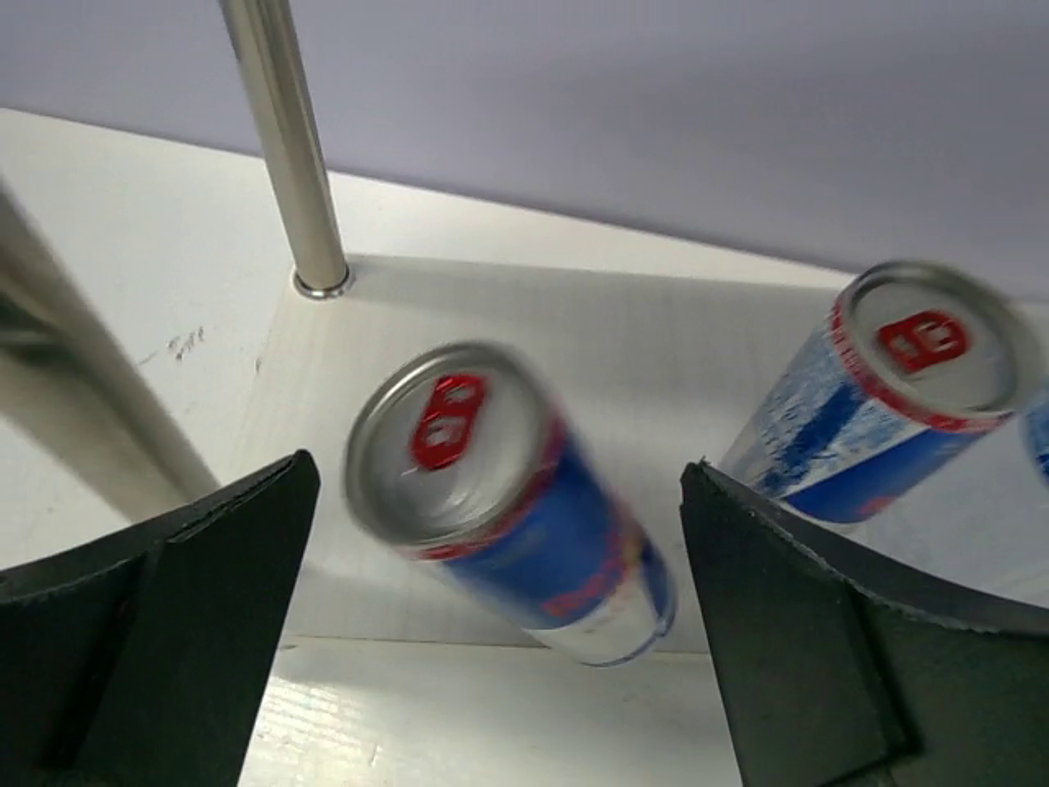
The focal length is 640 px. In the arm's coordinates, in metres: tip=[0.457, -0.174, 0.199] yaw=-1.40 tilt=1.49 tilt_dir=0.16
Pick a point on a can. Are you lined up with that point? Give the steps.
Can: pixel (923, 359)
Going straight down, the gripper lands at: (473, 618)
Offset right in the picture ≈ 0.106 m
Offset up in the picture ≈ 0.029 m
Picture right, in the arm's axes = (cos(yaw), sin(yaw)) = (cos(-1.40), sin(-1.40)) = (0.170, -0.985)
Picture up, in the arm's axes = (-sin(yaw), cos(yaw)) = (0.985, 0.170)
Move = offset right × picture right + offset up × picture up = 0.106 × (0.170, -0.985) + 0.029 × (0.985, 0.170) = (0.047, -0.099) m
New position = tip + move = (0.457, -0.174) + (0.047, -0.099) = (0.504, -0.273) m
Length of the move = √(0.047² + (-0.099)²) = 0.110 m
Lined up (within 0.02 m)? 0.110 ≥ 0.02, so no
